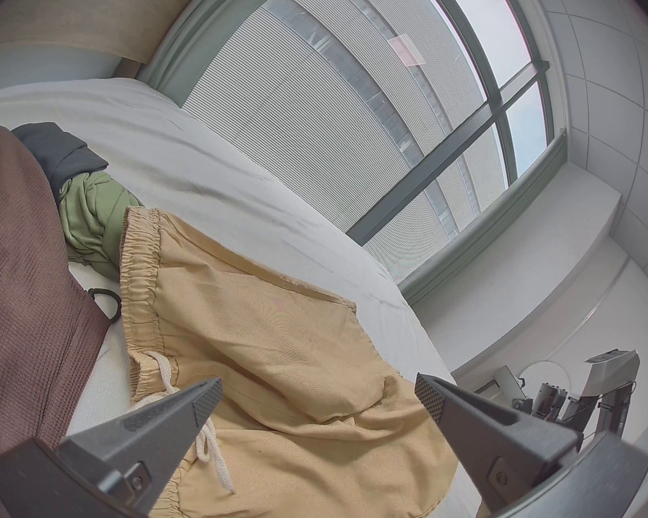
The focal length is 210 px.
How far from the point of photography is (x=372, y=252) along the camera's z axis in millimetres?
1560

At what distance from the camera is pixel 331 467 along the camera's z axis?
158 millimetres

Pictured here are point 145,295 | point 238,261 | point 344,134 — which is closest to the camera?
point 145,295

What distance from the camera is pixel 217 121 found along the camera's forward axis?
84.3 centimetres

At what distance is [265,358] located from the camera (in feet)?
0.498

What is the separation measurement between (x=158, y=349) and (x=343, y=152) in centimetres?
120.3

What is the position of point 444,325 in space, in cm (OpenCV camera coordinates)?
(117.4, 62.1, 180.1)

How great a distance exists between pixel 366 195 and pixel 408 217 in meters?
0.371

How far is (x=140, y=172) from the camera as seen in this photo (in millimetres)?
252

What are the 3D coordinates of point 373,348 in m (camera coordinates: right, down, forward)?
(0.111, 0.198, 0.434)

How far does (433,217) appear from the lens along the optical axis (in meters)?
1.478

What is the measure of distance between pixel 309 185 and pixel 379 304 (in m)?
0.778

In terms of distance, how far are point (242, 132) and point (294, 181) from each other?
0.381m

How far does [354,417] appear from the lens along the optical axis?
0.204 meters

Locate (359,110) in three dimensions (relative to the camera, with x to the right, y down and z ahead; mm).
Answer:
(191, -786, 968)

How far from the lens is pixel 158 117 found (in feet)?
1.478

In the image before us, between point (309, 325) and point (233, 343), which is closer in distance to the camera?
point (233, 343)

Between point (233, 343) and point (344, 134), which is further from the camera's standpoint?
point (344, 134)

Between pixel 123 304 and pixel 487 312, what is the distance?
2.254 metres

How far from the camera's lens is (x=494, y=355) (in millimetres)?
1778

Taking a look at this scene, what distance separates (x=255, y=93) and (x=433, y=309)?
2204 mm

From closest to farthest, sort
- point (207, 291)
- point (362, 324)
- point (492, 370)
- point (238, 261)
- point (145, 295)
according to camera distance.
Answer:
point (145, 295)
point (207, 291)
point (238, 261)
point (362, 324)
point (492, 370)

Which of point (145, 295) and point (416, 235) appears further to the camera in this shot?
point (416, 235)
